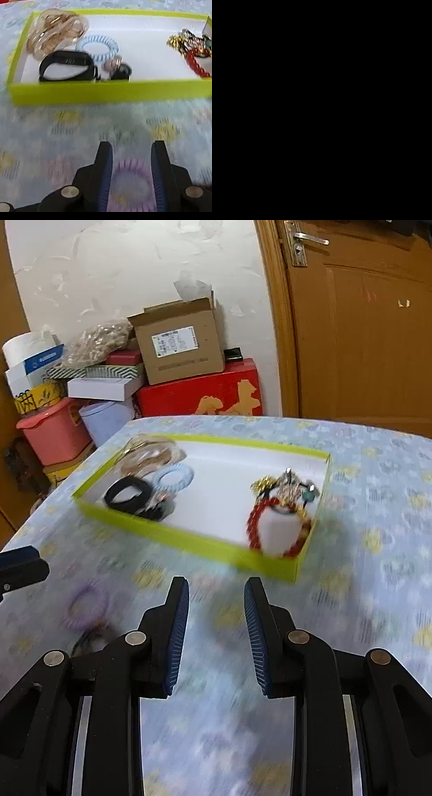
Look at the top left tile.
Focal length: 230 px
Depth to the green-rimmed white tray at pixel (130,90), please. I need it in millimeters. 225 mm
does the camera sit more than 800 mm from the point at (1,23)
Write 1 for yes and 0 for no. 0
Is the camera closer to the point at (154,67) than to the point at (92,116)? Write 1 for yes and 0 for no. 0
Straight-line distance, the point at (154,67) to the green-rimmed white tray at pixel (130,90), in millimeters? 72 mm
